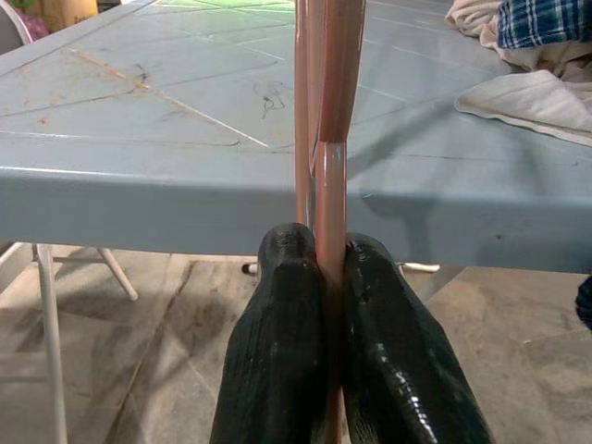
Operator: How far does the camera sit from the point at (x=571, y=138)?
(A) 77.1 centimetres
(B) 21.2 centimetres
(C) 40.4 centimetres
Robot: B
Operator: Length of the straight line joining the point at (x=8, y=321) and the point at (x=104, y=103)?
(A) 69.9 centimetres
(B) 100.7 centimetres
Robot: B
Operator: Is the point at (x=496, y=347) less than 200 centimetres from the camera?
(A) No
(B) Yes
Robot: B
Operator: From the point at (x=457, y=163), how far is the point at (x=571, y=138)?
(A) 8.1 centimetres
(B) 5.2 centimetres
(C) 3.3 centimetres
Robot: A
